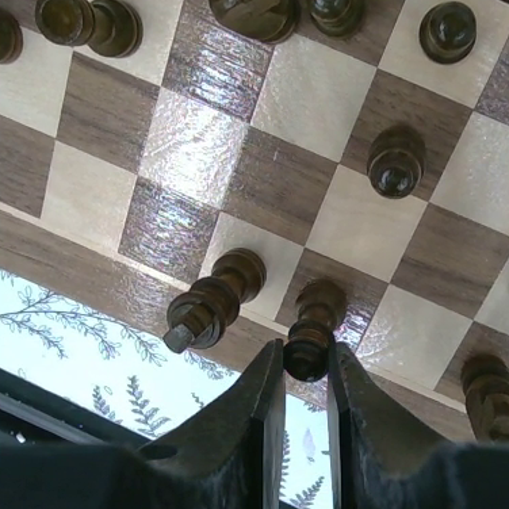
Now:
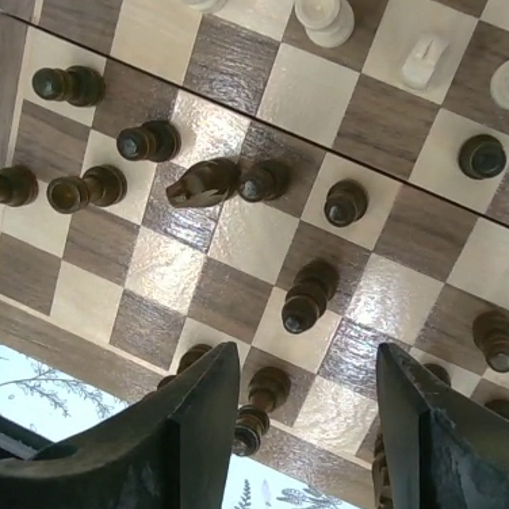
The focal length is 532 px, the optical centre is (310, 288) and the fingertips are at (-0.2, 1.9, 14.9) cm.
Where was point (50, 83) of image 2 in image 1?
out of view
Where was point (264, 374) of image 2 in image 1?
[319, 285]
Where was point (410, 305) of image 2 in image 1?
out of view
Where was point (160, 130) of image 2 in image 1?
out of view
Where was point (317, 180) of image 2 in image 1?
[404, 10]
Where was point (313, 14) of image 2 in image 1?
out of view
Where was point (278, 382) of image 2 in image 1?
[337, 295]
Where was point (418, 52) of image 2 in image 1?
out of view
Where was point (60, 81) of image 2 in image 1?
out of view
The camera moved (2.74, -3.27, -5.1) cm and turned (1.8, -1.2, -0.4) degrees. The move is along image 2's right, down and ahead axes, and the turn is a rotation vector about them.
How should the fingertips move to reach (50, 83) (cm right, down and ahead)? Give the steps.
Match in image 1: out of view, so can't triangulate
Depth ≈ 18.2 cm
Right of the camera = (x - centre x) * depth / focal length = (50 - 310) * 18.2 / 532 = -8.9 cm
Down from the camera = (y - centre y) * depth / focal length = (83 - 288) * 18.2 / 532 = -7.0 cm
From the fingertips = (right, down, depth) - fingertips = (-8.9, -7.0, 18.2) - (-0.2, 1.9, 14.9) = (-8.7, -8.9, 3.3) cm
Between the fingers? no
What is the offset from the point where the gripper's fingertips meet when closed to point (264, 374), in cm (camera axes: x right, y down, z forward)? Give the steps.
Match in image 1: (319, 285)
Lens distortion: small
Corrected for the turn = (319, 285) rotated by (-1.8, 1.2, 0.4) degrees = (330, 302)
Shift in y = 302 - 374 = -72 px
Pixels from centre = 302 - 288 = 14 px
Depth = (focal length * move down - pixels from centre * move ahead) / shift = (532 * (-3.27) - 14 * (-5.1)) / (-72) = (-1739.64 - (-71.4)) / (-72) = -1668.24 / (-72) = 23.2 cm
Right of the camera = (x - centre x) * depth / focal length = (264 - 310) * 23.2 / 532 = -2.0 cm
Down from the camera = (y - centre y) * depth / focal length = (374 - 288) * 23.2 / 532 = 3.8 cm
From the fingertips = (right, down, depth) - fingertips = (-2.0, 3.8, 23.2) - (-0.2, 1.9, 14.9) = (-1.8, 1.9, 8.3) cm
Between the fingers? no
